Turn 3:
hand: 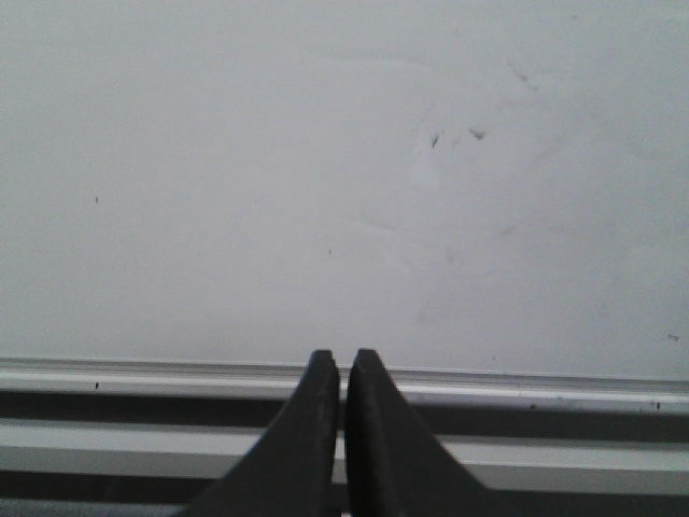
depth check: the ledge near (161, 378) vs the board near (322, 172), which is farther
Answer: The ledge.
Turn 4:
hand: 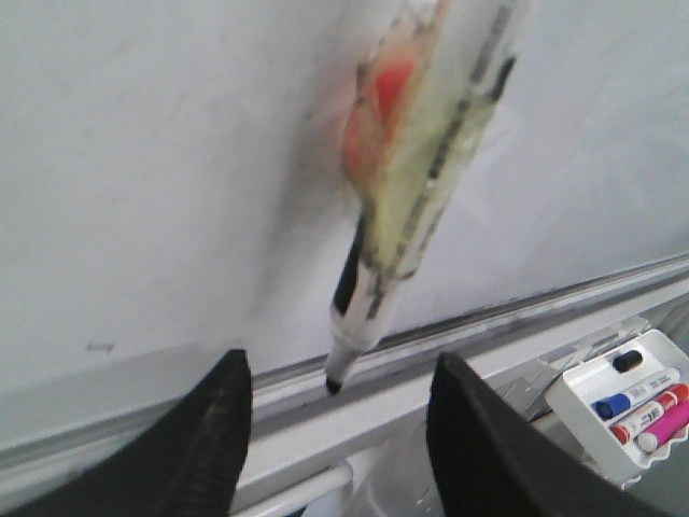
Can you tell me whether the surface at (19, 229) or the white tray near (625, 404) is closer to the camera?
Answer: The surface at (19, 229).
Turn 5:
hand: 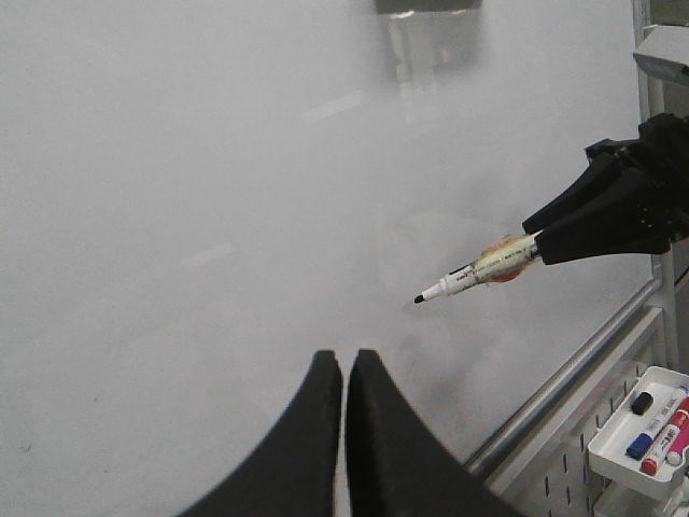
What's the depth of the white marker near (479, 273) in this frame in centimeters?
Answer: Approx. 34.5 cm.
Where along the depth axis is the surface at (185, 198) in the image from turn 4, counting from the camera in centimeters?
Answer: Approx. 9.8 cm.
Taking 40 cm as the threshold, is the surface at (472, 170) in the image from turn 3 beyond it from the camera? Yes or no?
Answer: No.
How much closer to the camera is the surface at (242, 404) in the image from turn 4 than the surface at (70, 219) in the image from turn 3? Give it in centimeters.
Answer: 14.2 cm.
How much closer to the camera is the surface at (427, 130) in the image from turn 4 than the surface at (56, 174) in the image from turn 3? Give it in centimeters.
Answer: 14.1 cm.
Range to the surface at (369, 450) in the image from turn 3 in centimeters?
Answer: Approx. 7.7 cm.
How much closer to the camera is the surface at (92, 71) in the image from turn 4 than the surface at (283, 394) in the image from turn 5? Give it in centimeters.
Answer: 23.3 cm.
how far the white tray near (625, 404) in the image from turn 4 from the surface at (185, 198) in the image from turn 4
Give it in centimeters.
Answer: Approx. 47.0 cm.
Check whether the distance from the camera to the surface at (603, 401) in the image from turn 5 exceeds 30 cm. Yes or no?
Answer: Yes.
